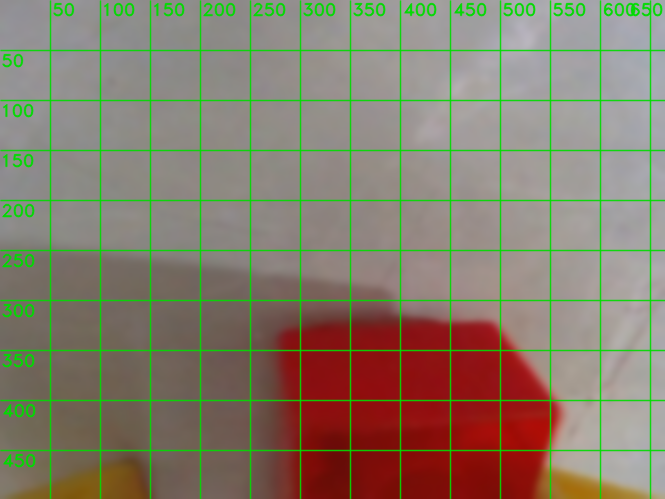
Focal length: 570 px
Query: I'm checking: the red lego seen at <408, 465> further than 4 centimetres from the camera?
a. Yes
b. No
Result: a
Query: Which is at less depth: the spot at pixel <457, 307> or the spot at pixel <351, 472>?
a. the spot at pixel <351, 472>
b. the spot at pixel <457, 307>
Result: a
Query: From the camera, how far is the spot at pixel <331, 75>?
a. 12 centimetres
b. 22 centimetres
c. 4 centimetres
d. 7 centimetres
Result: d
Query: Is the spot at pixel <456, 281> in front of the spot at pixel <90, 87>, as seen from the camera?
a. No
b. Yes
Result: a
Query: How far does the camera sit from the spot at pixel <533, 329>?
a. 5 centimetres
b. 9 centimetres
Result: b
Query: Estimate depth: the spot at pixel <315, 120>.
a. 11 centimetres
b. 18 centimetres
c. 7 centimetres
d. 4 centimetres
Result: c
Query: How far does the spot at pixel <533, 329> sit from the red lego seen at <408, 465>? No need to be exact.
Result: 4 centimetres.
